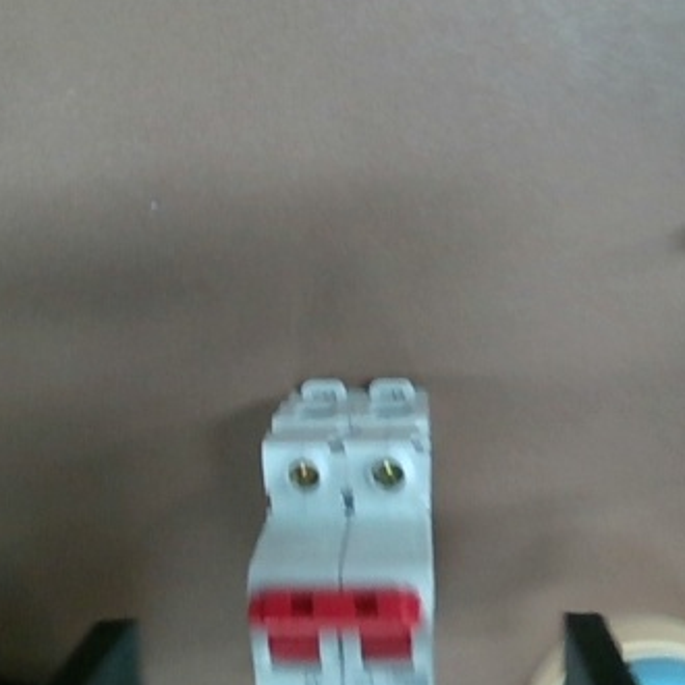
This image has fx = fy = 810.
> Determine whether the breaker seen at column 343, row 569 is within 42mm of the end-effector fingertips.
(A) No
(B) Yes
B
